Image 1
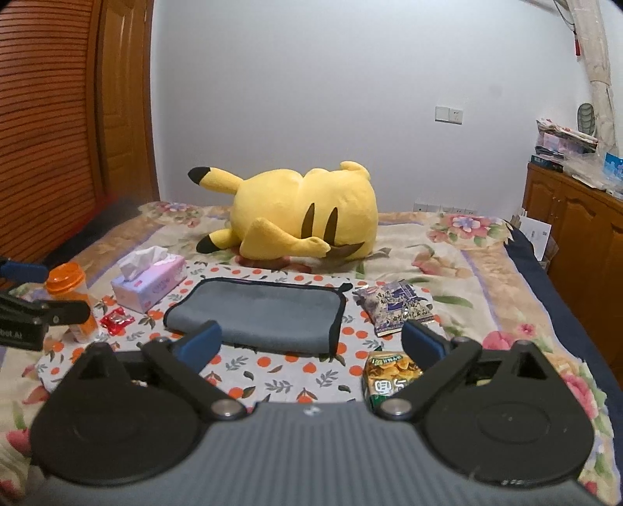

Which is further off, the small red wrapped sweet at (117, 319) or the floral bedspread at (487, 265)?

The floral bedspread

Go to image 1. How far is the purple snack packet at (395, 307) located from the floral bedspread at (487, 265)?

408 mm

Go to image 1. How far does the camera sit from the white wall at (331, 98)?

1486 mm

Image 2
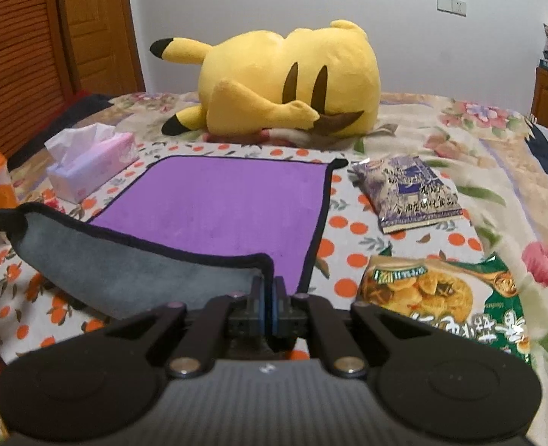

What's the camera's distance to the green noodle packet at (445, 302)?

163 mm

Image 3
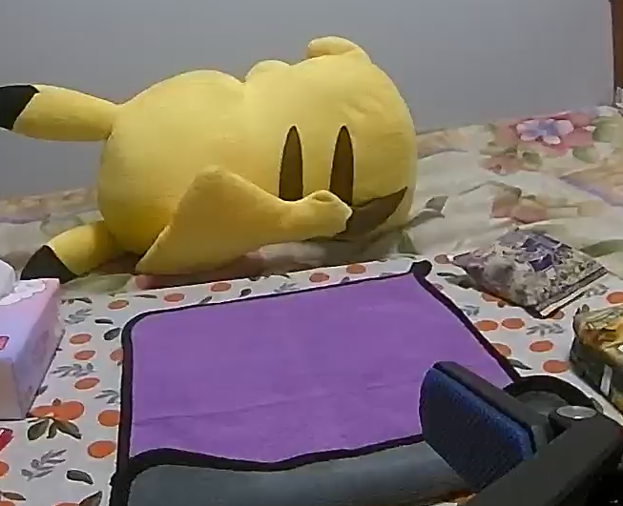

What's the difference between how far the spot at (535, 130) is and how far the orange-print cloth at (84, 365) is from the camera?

613 mm

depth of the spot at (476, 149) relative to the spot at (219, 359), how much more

579 mm

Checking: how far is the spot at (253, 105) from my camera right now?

814 mm

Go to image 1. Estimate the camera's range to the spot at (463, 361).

73 mm

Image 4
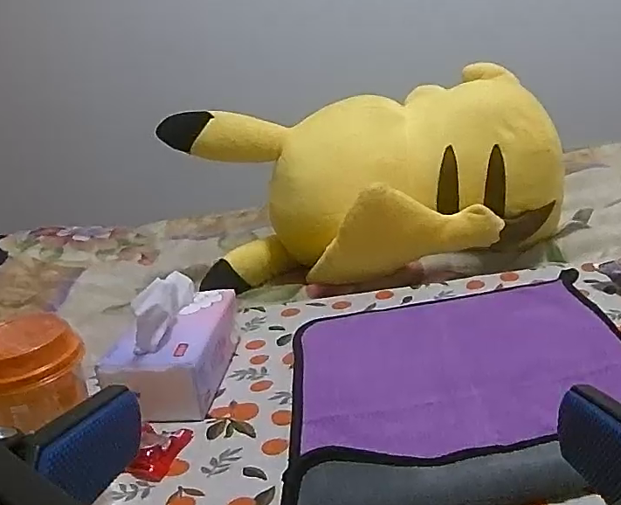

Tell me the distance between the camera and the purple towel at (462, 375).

520 mm

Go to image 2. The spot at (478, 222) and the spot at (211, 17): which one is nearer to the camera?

The spot at (478, 222)

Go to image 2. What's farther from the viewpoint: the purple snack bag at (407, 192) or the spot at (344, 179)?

The spot at (344, 179)

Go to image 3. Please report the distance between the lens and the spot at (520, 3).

1894 mm

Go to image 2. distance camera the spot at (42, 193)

393 mm

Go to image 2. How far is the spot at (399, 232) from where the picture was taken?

279 mm

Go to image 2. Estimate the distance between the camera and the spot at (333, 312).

85 mm

